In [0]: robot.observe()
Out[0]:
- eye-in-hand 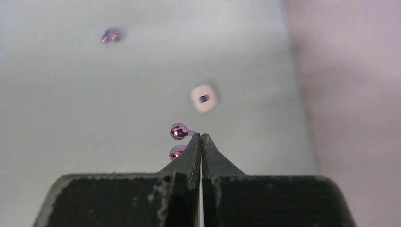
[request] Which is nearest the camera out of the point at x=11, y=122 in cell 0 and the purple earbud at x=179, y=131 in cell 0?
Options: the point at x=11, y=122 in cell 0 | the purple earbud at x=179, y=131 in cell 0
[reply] the purple earbud at x=179, y=131 in cell 0
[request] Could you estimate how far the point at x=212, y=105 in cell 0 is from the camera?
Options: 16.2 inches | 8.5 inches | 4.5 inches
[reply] 16.2 inches
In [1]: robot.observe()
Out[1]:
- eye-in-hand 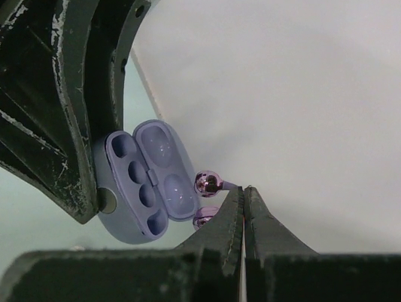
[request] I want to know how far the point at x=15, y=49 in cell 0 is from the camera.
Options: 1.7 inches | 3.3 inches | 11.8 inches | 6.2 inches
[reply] 11.8 inches
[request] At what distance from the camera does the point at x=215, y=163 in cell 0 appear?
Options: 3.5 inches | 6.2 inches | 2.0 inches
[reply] 3.5 inches
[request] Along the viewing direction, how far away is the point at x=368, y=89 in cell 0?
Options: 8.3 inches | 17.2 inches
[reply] 17.2 inches
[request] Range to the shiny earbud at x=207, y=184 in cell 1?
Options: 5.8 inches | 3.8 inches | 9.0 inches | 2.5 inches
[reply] 5.8 inches
